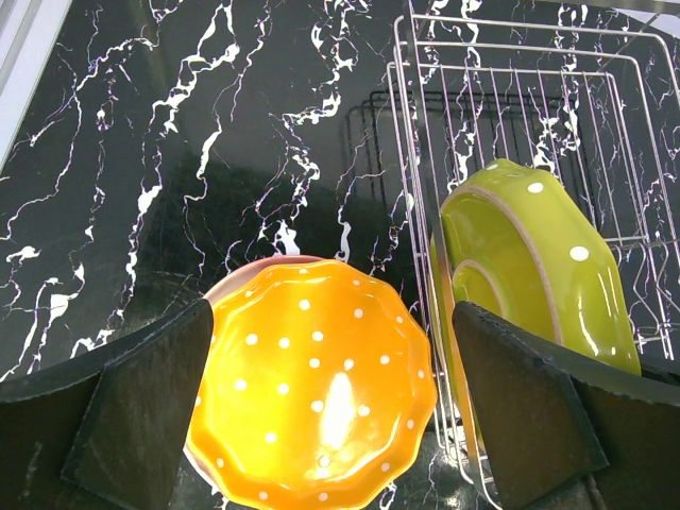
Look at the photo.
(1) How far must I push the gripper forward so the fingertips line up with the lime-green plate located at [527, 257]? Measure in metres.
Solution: The lime-green plate located at [527, 257] is 0.043 metres ahead.
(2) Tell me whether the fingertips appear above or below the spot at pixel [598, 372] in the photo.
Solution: In the photo, the fingertips are above the spot at pixel [598, 372].
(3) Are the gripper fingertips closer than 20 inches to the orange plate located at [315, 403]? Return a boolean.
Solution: True
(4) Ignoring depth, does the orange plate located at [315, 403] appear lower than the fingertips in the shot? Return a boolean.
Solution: True.
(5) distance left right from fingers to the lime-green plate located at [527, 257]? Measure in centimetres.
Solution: That's 8.8 centimetres to the right.
